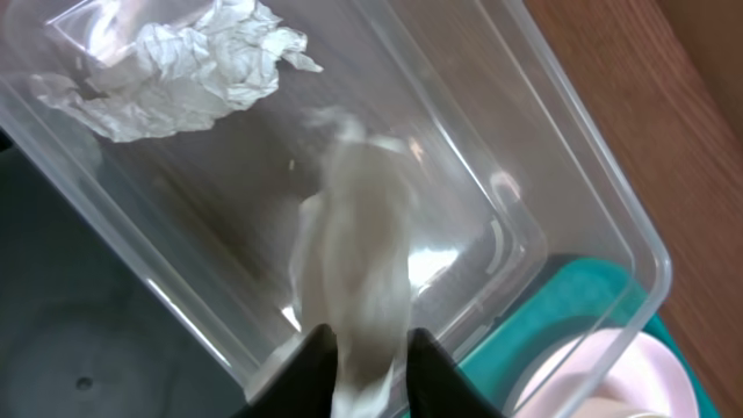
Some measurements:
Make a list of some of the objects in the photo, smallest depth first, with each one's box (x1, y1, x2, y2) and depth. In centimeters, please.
1. clear plastic bin: [0, 0, 671, 415]; 28.4 cm
2. teal tray: [460, 259, 719, 418]; 29.5 cm

